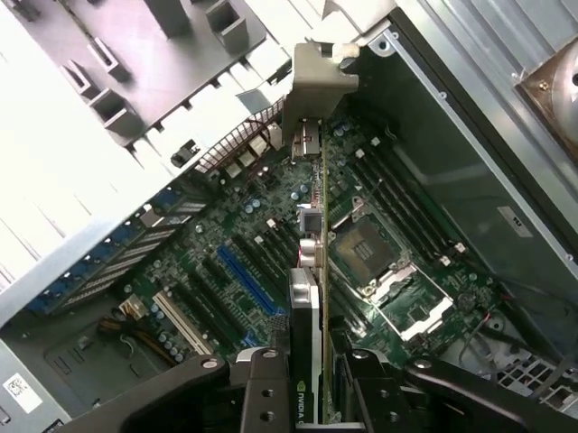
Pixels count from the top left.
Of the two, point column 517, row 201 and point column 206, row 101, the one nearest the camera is point column 517, row 201.
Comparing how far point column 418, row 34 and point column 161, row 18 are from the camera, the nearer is point column 418, row 34.
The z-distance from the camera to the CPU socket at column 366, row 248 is 38.0 cm.
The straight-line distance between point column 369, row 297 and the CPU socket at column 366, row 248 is 5.2 cm.
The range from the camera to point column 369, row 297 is 37.6 cm.
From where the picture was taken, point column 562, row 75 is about 38.8 cm away.
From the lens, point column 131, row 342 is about 33.7 cm away.
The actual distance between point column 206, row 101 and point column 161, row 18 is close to 8.9 cm.
